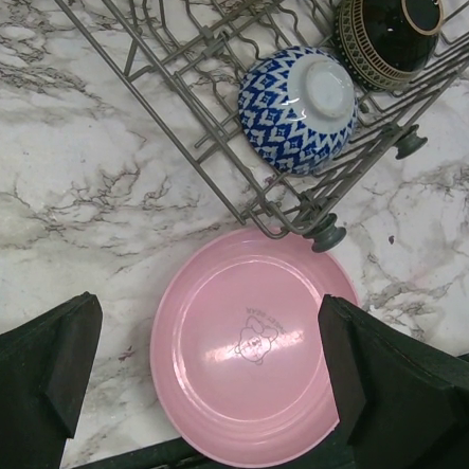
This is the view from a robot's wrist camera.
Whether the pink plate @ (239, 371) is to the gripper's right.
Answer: yes
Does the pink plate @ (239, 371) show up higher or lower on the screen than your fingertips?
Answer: In the camera image, the pink plate @ (239, 371) appears lower than the fingertips.
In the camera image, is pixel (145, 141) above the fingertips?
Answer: Yes.
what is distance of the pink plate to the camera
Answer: Its depth is about 0.365 m.
